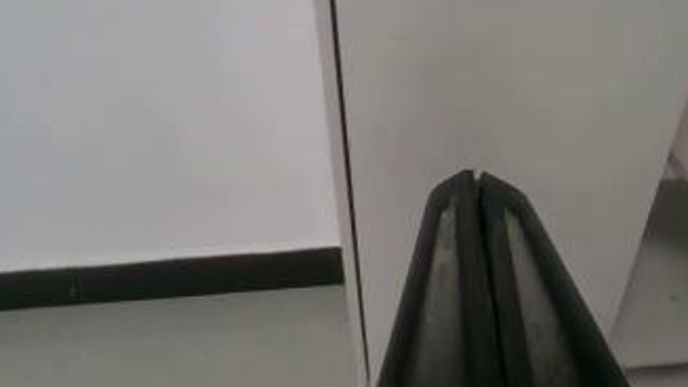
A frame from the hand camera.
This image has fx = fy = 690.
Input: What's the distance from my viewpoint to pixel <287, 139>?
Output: 72.2 cm.
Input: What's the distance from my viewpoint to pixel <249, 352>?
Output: 79.6 cm.
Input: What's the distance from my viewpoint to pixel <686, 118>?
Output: 55.9 cm.
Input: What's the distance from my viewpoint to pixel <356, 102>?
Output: 39.6 cm.
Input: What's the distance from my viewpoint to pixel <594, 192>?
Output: 46.0 cm.
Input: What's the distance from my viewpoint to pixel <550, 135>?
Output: 42.2 cm.
